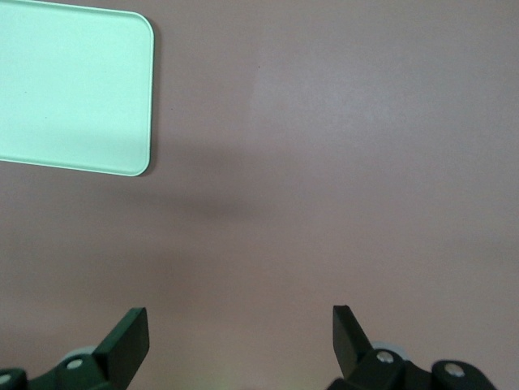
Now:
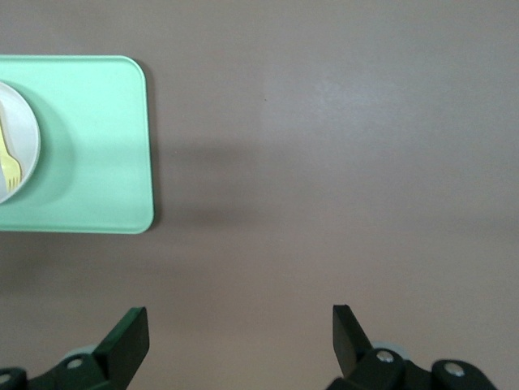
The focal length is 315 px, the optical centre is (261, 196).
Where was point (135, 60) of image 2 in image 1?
[147, 18]
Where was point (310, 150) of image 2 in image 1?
[294, 116]
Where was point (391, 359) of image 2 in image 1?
on the gripper
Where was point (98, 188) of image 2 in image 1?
[102, 131]
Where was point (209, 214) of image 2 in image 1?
[199, 165]
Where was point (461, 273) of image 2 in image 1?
[417, 241]
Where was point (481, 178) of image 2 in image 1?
[441, 156]
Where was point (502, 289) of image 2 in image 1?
[450, 258]
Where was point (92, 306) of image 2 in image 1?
[85, 241]
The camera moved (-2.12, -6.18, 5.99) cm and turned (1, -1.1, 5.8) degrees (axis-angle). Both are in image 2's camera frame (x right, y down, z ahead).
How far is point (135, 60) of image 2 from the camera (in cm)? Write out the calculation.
Same point in image 1: (147, 18)
Lens distortion: small
Without the rotation = (147, 18) rotated by (-1, 1.1, -5.8) degrees = (138, 38)
Shift in y = 38 - 60 = -22 px
Pixels from centre = 38 - 196 = -158 px
Depth = (focal length · move down - pixels from centre · move ahead) / shift = (315 · (-6.18) - (-158) · 5.99) / (-22) = (-1946.7 - (-946.42)) / (-22) = -1000.28 / (-22) = 45.5 cm
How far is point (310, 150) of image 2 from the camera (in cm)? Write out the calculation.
Same point in image 1: (294, 116)
Lens distortion: small
Without the rotation = (294, 116) rotated by (-1, 1.1, -5.8) degrees = (292, 118)
Shift in y = 118 - 150 = -32 px
Pixels from centre = 118 - 196 = -78 px
Depth = (focal length · move down - pixels from centre · move ahead) / shift = (315 · (-6.18) - (-78) · 5.99) / (-32) = (-1946.7 - (-467.22)) / (-32) = -1479.48 / (-32) = 46.2 cm
